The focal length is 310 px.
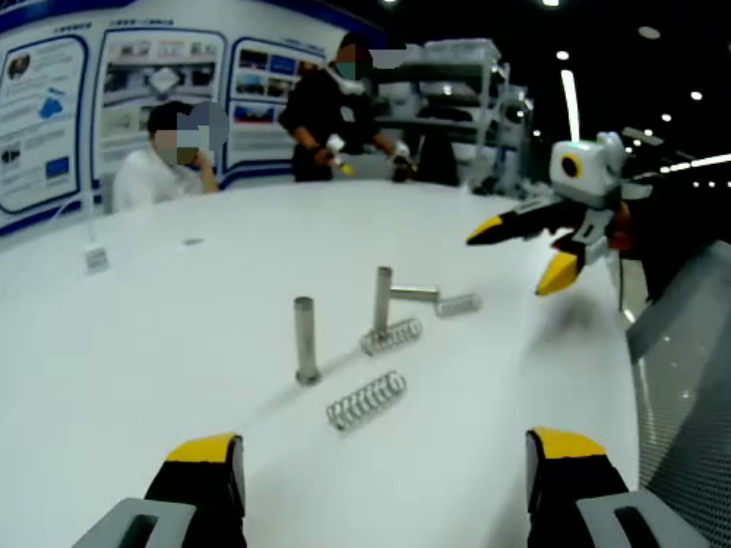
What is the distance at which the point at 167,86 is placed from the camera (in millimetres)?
1437

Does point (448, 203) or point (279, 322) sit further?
point (448, 203)

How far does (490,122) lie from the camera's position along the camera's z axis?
2.17m

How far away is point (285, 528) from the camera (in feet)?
0.32

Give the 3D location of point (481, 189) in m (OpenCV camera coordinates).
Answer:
(0.592, -0.443, 1.475)

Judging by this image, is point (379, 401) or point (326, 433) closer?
point (326, 433)

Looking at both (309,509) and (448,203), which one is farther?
(448,203)

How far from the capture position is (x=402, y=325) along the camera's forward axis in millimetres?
260

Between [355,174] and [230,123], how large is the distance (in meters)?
1.16

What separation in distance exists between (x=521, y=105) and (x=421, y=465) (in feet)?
10.89

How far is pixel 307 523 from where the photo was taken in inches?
3.97

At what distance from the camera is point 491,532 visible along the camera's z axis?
3.73 inches

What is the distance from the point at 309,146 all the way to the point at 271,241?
1.04 meters

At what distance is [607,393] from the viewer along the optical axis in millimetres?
178

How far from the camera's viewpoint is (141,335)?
21.2 centimetres

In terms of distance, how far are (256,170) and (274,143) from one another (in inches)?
10.12

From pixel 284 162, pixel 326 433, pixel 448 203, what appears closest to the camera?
pixel 326 433

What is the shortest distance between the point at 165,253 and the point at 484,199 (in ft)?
4.12

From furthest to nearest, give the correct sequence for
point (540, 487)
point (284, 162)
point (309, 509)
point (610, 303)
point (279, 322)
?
point (284, 162) > point (610, 303) > point (279, 322) > point (309, 509) > point (540, 487)

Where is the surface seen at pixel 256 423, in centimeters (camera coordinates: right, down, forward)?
(-6.3, 8.3, 15.3)

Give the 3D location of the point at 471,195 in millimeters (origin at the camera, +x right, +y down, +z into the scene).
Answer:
(502, -383, 1388)

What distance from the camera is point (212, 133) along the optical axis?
1834mm

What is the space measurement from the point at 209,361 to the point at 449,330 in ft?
0.65
